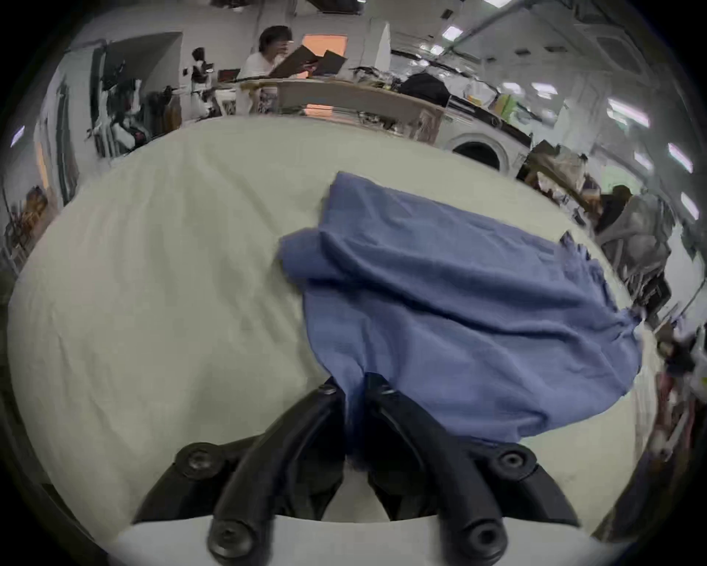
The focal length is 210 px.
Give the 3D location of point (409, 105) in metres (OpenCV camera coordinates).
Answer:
(0.250, -0.807, 0.700)

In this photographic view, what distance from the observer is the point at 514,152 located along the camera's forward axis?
2.704 feet

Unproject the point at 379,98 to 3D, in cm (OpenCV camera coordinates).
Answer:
(11.5, -82.4, 69.2)

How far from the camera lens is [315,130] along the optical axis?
1.454 feet

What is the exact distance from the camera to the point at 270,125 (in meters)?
0.445

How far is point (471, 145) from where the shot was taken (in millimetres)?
898

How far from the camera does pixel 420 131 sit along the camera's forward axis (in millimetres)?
925

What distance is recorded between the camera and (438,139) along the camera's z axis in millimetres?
910

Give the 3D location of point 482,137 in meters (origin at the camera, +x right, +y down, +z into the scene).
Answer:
(0.711, -0.807, 0.831)

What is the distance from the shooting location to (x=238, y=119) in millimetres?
530

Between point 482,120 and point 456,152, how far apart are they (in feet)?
0.851

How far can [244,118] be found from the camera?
0.560 metres

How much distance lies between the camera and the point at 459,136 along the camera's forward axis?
86.8 centimetres
